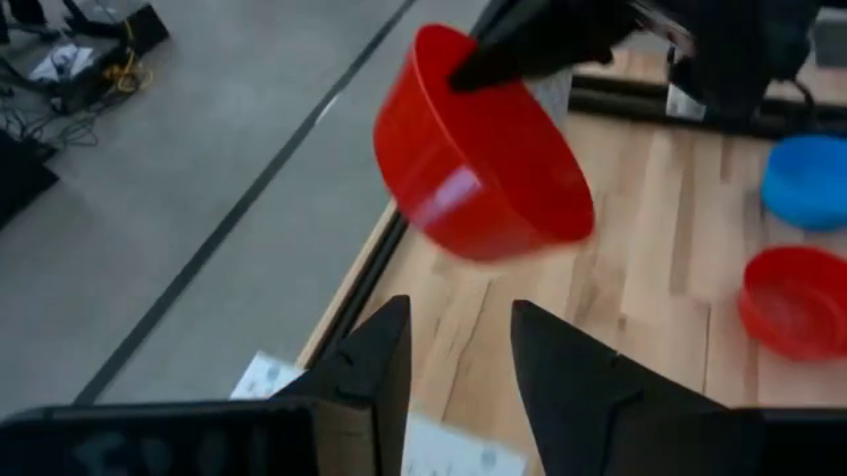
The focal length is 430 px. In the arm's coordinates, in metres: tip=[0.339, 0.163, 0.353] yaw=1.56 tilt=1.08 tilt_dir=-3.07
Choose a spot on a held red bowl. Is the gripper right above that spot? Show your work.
Held red bowl: at (483, 146)
Going straight down, the gripper lands: below the picture
Gap right in the picture ≈ 0.014 m
Gap up in the picture ≈ 0.136 m
Picture right, in the arm's axes = (cos(yaw), sin(yaw)) = (cos(1.56), sin(1.56)) = (0.011, 1.000)
Picture up, in the arm's axes = (-sin(yaw), cos(yaw)) = (-1.000, 0.011)
Move = gap right * picture right + gap up * picture up = 0.014 * (0.011, 1.000) + 0.136 * (-1.000, 0.011) = (-0.136, 0.015) m
Target = tip + move = (0.339, 0.163) + (-0.136, 0.015) = (0.203, 0.178) m
Length of the move = sqrt((-0.136)^2 + 0.015^2) = 0.137 m
Lined up (within 0.02 m)? 0.137 >= 0.02, so no
